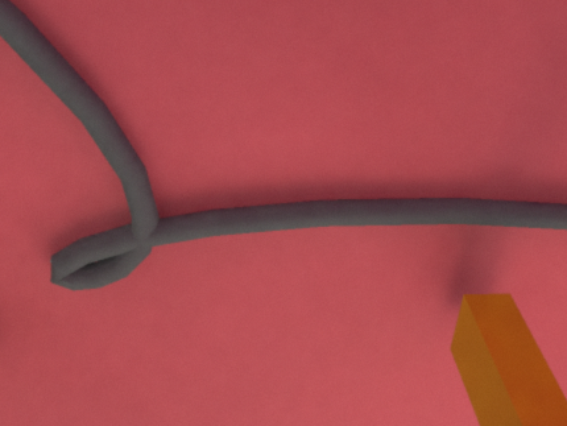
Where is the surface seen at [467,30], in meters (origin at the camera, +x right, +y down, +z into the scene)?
(0.031, -0.031, 0.115)

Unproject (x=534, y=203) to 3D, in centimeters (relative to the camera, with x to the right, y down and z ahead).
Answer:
(4.9, -0.2, 13.6)

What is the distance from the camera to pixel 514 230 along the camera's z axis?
0.14 m

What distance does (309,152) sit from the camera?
126mm

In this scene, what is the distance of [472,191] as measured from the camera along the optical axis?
136 mm

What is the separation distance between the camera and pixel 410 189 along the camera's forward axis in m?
0.13

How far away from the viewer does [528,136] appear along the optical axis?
12.9cm

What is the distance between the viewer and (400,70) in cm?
11.8

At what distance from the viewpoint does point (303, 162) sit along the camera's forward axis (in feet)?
0.42

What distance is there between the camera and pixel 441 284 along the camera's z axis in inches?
5.89

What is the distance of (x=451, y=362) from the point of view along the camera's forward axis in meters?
0.17

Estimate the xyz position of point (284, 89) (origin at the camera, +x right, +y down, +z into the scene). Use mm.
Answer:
(0, -22, 117)
